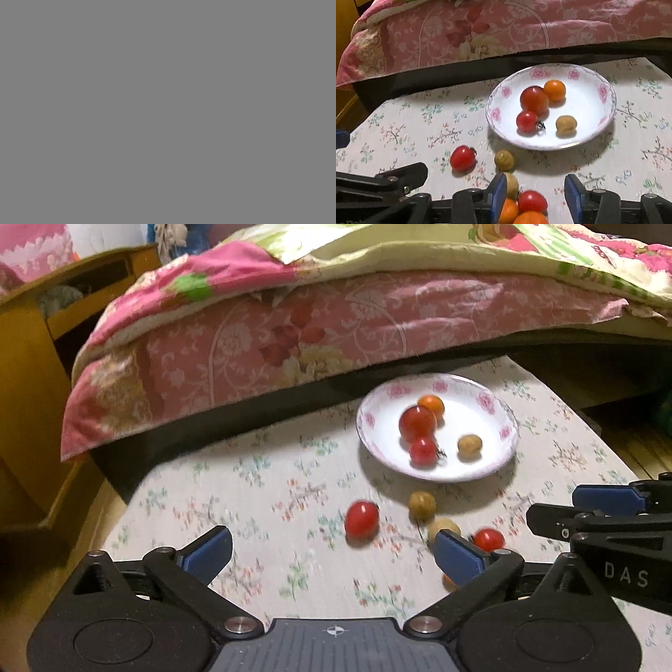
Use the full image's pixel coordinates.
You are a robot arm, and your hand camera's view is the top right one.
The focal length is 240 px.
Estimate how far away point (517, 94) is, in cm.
38.3
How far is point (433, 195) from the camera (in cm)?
28.0
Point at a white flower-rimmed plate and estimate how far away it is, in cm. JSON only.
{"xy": [494, 107], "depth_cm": 34.8}
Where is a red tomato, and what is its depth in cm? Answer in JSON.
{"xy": [463, 158], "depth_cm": 29.4}
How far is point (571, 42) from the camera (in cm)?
37.1
